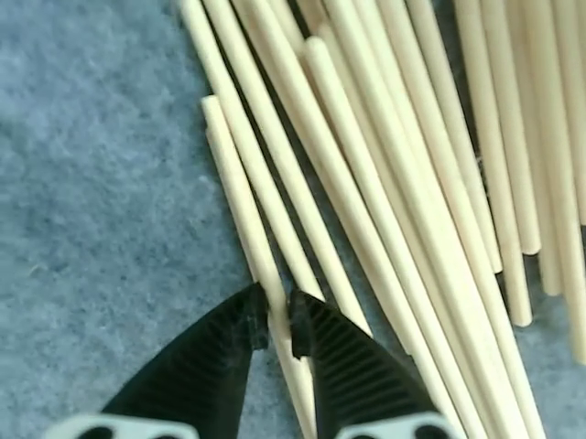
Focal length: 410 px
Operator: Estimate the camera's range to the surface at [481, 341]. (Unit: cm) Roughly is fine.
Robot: 12 centimeters.
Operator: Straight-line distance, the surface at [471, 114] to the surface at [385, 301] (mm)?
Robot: 57 millimeters.
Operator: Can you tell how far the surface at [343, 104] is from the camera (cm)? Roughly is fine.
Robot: 10 centimeters.
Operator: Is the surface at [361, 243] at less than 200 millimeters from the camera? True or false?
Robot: True.
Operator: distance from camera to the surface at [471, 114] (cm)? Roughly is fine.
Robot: 11 centimeters.
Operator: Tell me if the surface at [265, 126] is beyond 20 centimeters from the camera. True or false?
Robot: False.
